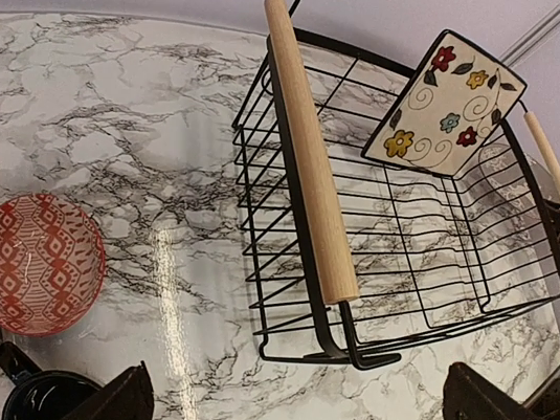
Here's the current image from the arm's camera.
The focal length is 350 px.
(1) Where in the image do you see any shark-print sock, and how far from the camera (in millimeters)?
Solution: The camera can't see the shark-print sock from here.
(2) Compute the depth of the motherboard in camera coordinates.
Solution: I can't tell, because I don't see any motherboard.
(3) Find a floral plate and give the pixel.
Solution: (444,105)
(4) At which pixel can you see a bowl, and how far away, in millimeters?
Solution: (38,262), 268 millimetres
